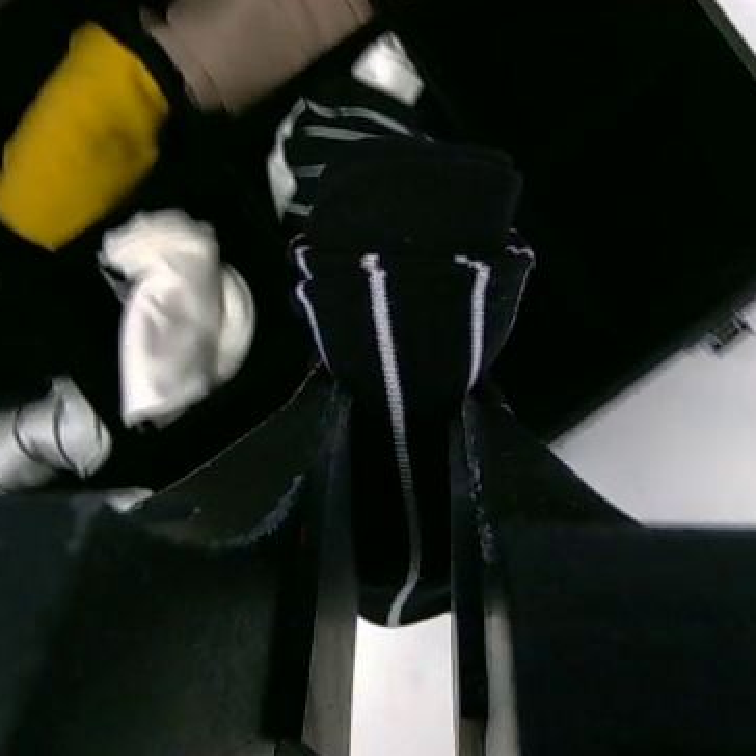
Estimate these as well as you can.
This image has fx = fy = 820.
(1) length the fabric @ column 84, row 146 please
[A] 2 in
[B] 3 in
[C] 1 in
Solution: B
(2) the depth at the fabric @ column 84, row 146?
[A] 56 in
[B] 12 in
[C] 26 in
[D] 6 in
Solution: B
